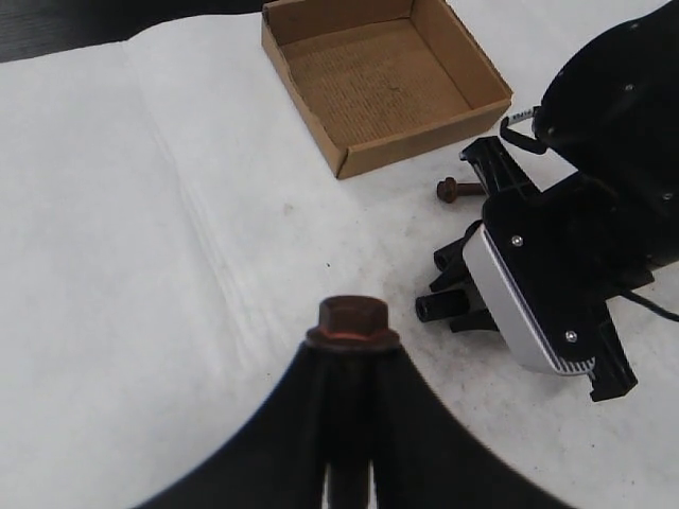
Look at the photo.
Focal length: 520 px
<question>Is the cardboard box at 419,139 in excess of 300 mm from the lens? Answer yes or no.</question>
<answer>yes</answer>
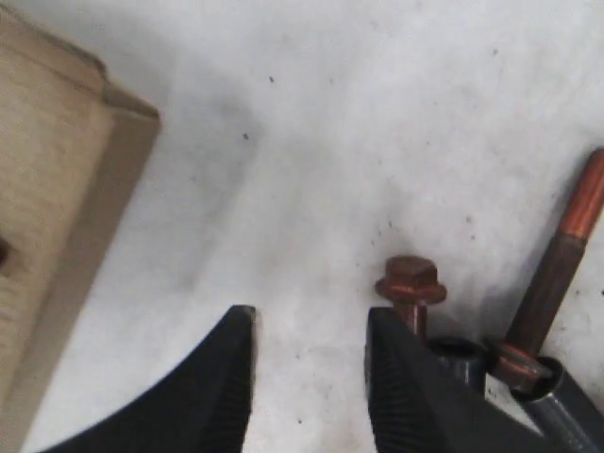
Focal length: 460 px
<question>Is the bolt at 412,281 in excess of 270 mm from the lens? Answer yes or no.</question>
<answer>no</answer>
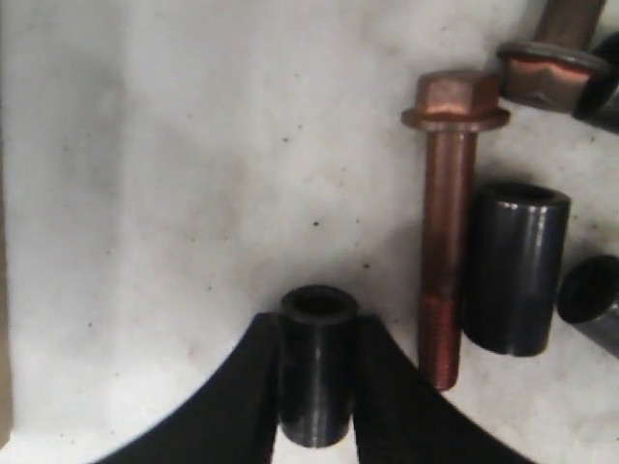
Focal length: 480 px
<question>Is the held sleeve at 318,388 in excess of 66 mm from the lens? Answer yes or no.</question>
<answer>yes</answer>
